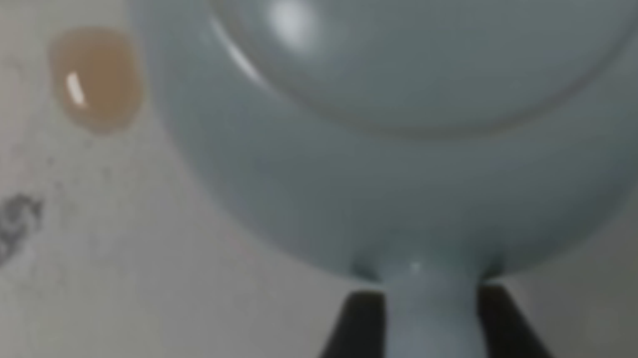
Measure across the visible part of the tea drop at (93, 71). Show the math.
Real size ≈ 1.9 cm
Edges: (83, 29), (109, 132)
Size in pixels = √((109 − 83)² + (132 − 29)²) = 106 px
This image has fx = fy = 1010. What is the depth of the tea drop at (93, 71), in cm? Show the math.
Distance from the camera = focal length × real size / size in pixels = 1010 × 1.9 / 106 = 18.1 cm
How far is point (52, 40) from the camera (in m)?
0.180
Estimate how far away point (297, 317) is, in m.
0.171
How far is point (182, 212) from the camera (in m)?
0.174
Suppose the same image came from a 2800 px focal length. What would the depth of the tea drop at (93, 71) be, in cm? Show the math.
Distance from the camera = focal length × real size / size in pixels = 2800 × 1.9 / 106 = 50.2 cm
